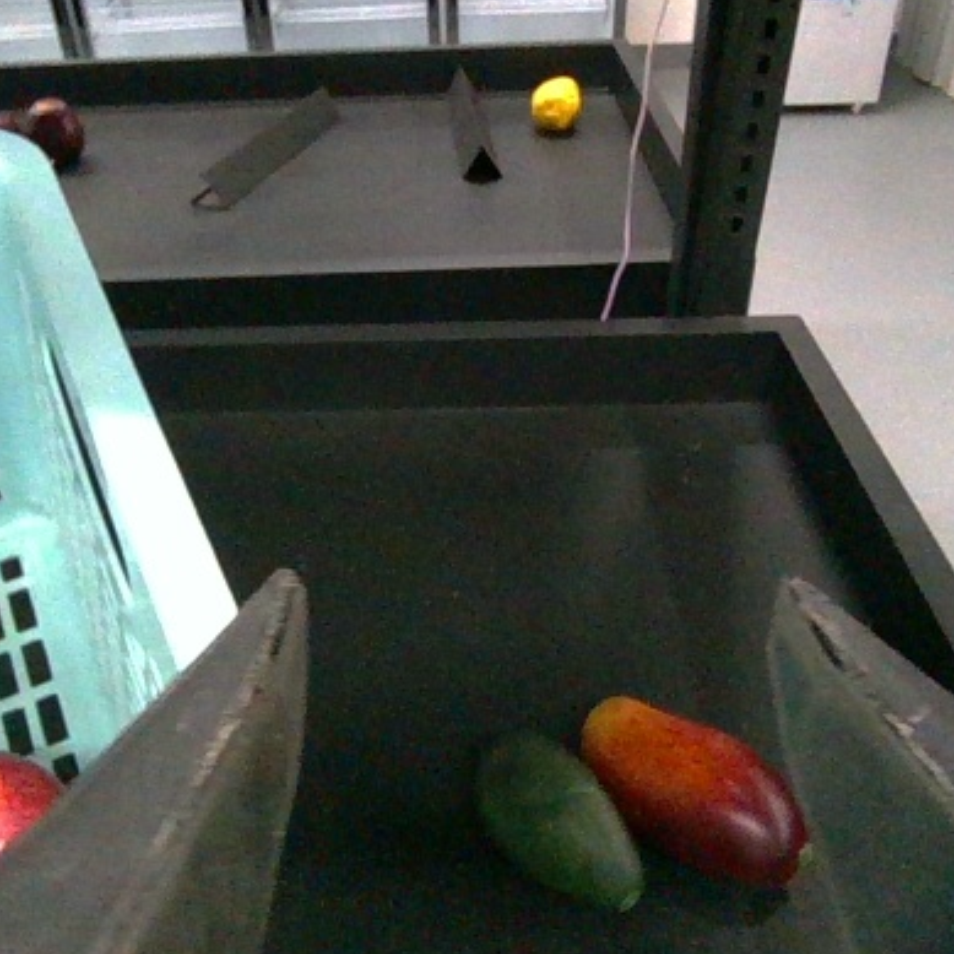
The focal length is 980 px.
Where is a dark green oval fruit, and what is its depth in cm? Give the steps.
Pixel: (557, 820)
Edges: (486, 752), (635, 901)
Size in the image = sqrt((635 - 486)^2 + (901 - 752)^2) = 211 px
Real size ≈ 10.0 cm
Distance = focal length * real size / size in the image = 980 * 10.0 / 211 = 46.4 cm
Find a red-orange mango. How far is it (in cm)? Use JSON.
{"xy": [695, 786], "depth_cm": 48.3}
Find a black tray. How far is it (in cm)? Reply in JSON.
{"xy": [844, 454], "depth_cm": 65.2}
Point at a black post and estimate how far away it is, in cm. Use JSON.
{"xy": [749, 40], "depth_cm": 67.5}
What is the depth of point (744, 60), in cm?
68.3
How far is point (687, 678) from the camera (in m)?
0.563
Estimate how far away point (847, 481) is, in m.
0.650
